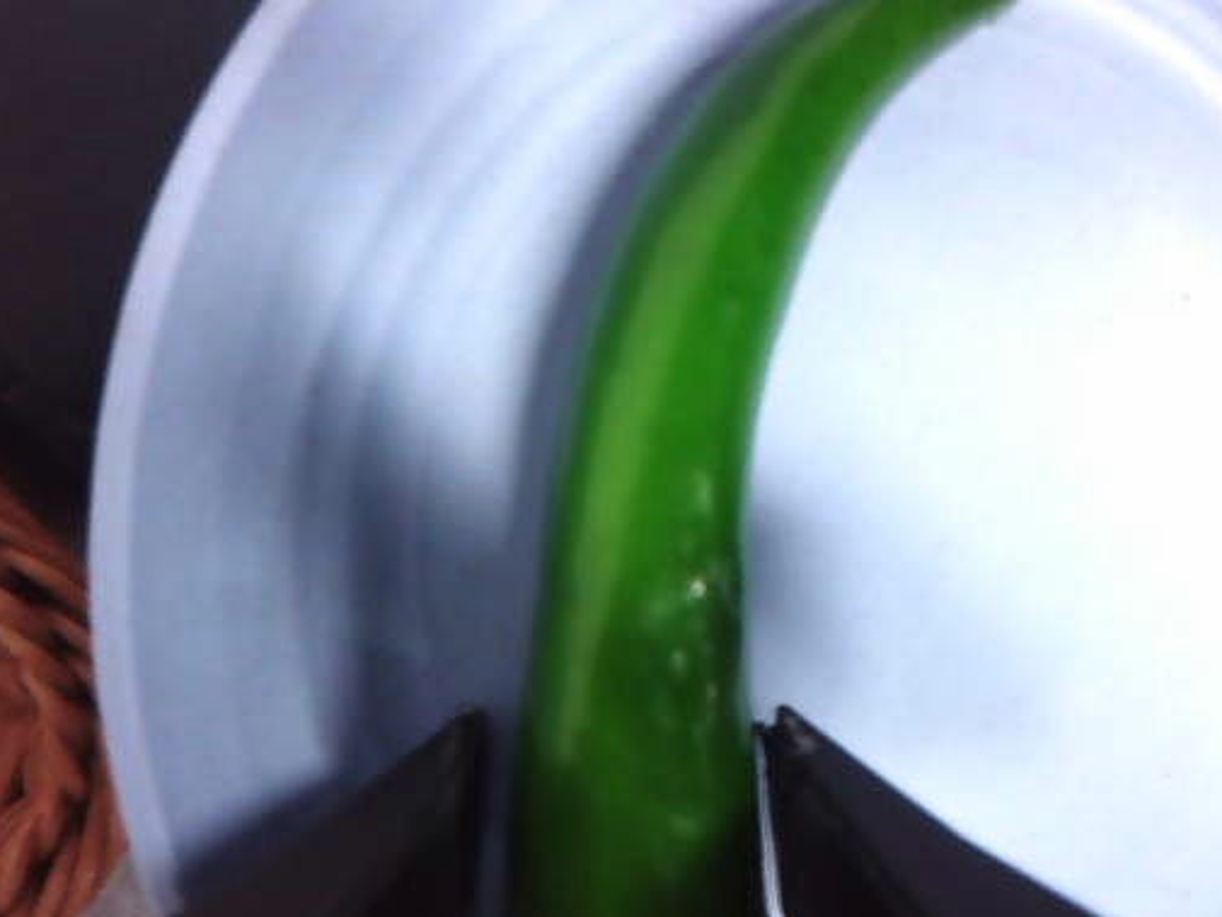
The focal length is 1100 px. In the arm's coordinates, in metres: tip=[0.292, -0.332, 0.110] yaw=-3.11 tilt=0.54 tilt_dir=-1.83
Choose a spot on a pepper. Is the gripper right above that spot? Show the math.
Pepper: at (649, 598)
Going straight down, the gripper lands at: (627, 746)
Offset right in the picture ~ -0.001 m
Offset up in the picture ~ 0.016 m
Picture right, in the arm's axes = (cos(yaw), sin(yaw)) = (cos(-3.11), sin(-3.11)) = (-1.000, -0.032)
Picture up, in the arm's axes = (-sin(yaw), cos(yaw)) = (0.032, -1.000)
Move = offset right * picture right + offset up * picture up = -0.001 * (-1.000, -0.032) + 0.016 * (0.032, -1.000) = (0.002, -0.016) m
New position = tip + move = (0.292, -0.332) + (0.002, -0.016) = (0.294, -0.348) m
Length of the move = sqrt(0.002**2 + (-0.016)**2) = 0.016 m
Lined up (within 0.02 m)? 0.016 < 0.02, so yes
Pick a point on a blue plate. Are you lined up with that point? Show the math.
Blue plate: at (320, 257)
Going straight down, the gripper lands at: (627, 746)
Offset right in the picture ~ -0.036 m
Offset up in the picture ~ 0.053 m
Picture right, in the arm's axes = (cos(yaw), sin(yaw)) = (cos(-3.11), sin(-3.11)) = (-1.000, -0.032)
Picture up, in the arm's axes = (-sin(yaw), cos(yaw)) = (0.032, -1.000)
Move = offset right * picture right + offset up * picture up = -0.036 * (-1.000, -0.032) + 0.053 * (0.032, -1.000) = (0.038, -0.052) m
New position = tip + move = (0.292, -0.332) + (0.038, -0.052) = (0.330, -0.384) m
Length of the move = sqrt(0.038**2 + (-0.052)**2) = 0.064 m
Lined up (within 0.02 m)? 0.064 >= 0.02, so no
